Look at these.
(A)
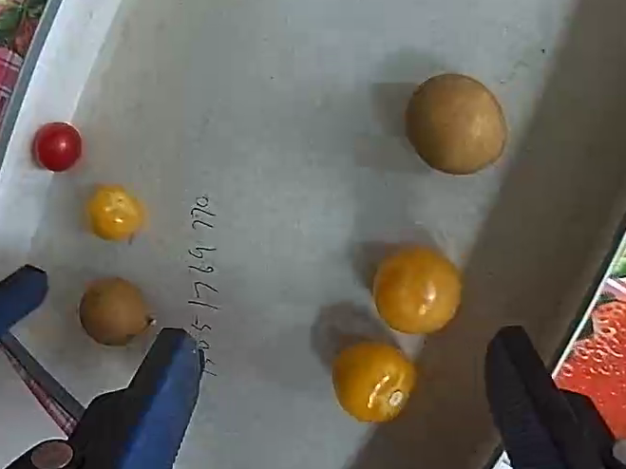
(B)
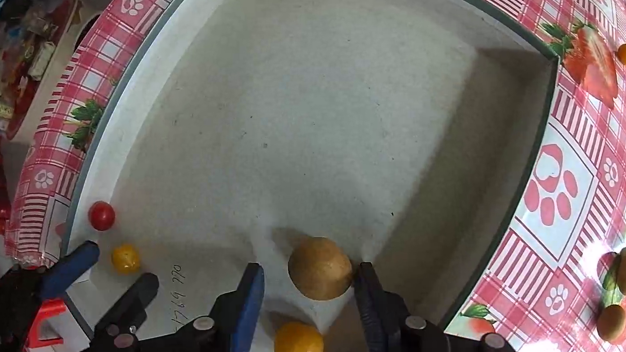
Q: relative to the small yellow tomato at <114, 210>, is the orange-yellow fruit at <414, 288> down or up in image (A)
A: down
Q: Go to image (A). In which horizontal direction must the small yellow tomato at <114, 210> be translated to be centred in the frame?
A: right
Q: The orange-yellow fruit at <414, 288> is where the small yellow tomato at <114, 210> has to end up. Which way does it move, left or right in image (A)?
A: right
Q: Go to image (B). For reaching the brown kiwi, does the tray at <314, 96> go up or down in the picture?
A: down
